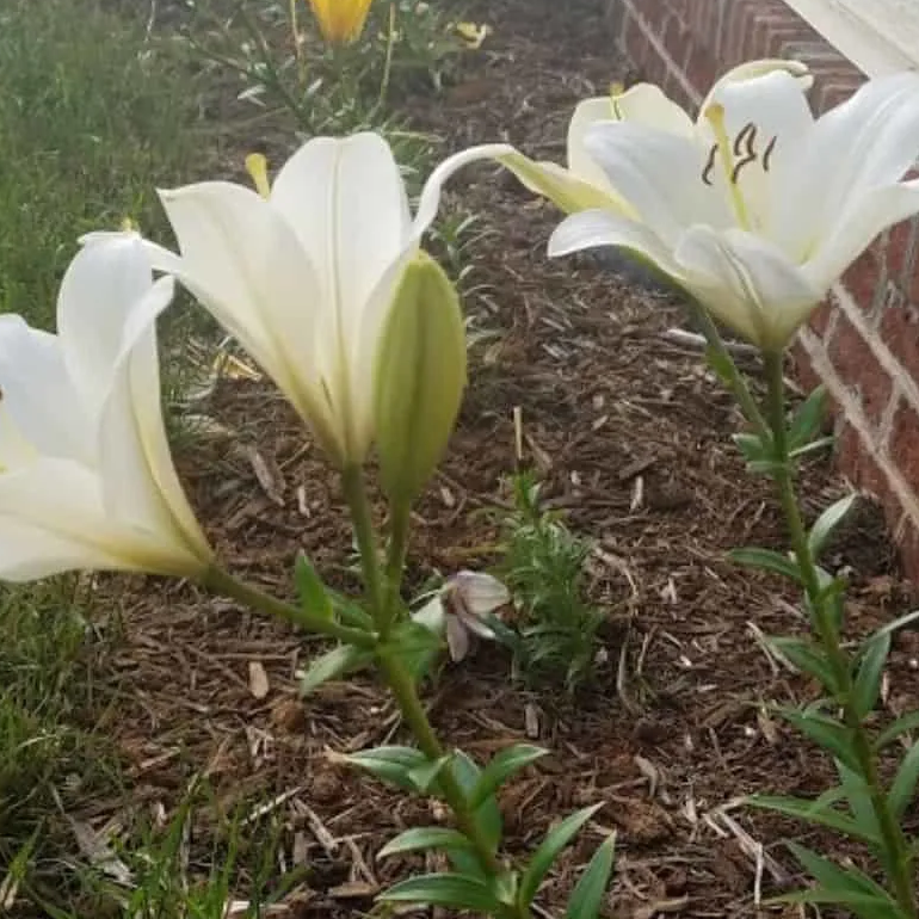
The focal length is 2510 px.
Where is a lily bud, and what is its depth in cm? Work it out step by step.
Pixel: (418, 378)
Opposite edges: (404, 507), (429, 257)
Size in pixels = sqrt((429 - 404)^2 + (507 - 257)^2) = 251 px
Real size ≈ 9.6 cm
Distance from the camera = focal length * real size / size in pixels = 2510 * 9.6 / 251 = 96.0 cm
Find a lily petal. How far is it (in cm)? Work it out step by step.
Pixel: (346, 253)
Opposite edges: (343, 142), (353, 461)
Size in pixels = sqrt((353 - 343)^2 + (461 - 142)^2) = 319 px
Real size ≈ 12.5 cm
Distance from the camera = focal length * real size / size in pixels = 2510 * 12.5 / 319 = 98.4 cm
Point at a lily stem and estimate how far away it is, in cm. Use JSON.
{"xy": [890, 858], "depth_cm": 118.9}
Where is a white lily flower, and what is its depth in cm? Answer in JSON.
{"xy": [763, 193], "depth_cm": 110.6}
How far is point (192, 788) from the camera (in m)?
1.70
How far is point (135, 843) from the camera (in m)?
1.68
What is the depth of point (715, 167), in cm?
108.7
